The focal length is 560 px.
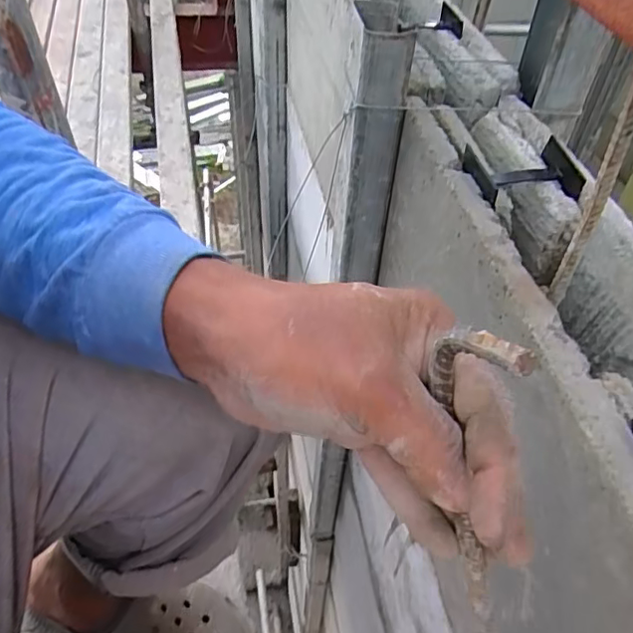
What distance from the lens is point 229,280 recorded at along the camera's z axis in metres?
0.231

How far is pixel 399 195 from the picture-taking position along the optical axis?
0.564 meters

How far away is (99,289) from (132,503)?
0.160 meters

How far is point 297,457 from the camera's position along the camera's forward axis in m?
2.172

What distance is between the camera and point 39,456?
1.112ft

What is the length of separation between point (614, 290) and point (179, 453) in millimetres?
324

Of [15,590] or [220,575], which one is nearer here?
[15,590]

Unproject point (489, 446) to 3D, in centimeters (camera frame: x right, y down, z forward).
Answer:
(6.2, 4.7, 20.3)

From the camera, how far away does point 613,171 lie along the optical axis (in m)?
0.343

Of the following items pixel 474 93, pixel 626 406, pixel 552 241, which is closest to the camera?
pixel 626 406

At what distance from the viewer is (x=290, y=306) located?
0.715 feet

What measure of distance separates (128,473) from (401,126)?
385 mm

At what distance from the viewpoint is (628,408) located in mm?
318

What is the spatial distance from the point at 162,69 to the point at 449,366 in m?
1.750

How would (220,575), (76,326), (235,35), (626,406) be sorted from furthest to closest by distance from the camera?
1. (235,35)
2. (220,575)
3. (626,406)
4. (76,326)

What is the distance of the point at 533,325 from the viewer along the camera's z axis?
1.142ft

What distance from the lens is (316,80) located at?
98.3 cm

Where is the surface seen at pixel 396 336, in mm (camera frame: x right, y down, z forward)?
(30, 8, 212)

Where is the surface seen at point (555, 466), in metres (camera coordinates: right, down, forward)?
(0.141, 0.088, 0.332)

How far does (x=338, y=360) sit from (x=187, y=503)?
0.191 meters

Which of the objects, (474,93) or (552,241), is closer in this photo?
(552,241)

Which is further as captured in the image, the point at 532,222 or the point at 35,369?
the point at 532,222

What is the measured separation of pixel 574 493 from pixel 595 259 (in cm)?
19.3
